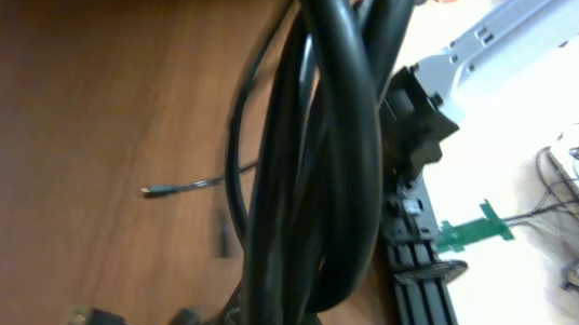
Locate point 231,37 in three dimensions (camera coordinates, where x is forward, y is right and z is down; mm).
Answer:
(674, -112, -240)

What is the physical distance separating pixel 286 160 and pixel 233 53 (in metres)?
0.618

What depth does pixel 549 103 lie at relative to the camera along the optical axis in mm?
1780

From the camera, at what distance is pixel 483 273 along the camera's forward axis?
4.253ft

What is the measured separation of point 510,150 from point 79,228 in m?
1.726

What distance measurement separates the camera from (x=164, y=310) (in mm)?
387

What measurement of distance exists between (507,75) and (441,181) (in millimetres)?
1254

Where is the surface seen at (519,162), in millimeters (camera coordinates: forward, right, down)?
(1568, 1006, 1)

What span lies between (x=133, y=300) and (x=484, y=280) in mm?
1287

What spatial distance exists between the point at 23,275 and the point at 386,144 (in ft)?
1.498

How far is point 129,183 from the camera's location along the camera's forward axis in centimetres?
48.1

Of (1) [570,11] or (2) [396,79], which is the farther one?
(2) [396,79]

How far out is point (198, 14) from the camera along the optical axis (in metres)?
0.714

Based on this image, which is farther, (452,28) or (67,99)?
(452,28)

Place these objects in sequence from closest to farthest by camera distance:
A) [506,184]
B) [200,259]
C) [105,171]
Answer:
[200,259] < [105,171] < [506,184]

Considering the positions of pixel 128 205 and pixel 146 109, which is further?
pixel 146 109

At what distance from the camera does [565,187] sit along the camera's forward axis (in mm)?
1474

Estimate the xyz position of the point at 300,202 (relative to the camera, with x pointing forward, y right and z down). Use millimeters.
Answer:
(71, 2, 8)

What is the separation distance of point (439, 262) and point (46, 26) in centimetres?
81.1

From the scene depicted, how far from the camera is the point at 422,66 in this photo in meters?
0.360

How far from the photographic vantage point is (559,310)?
1.224 meters

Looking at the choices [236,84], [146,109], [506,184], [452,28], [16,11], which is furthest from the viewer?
[452,28]

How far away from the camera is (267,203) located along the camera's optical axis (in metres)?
0.070
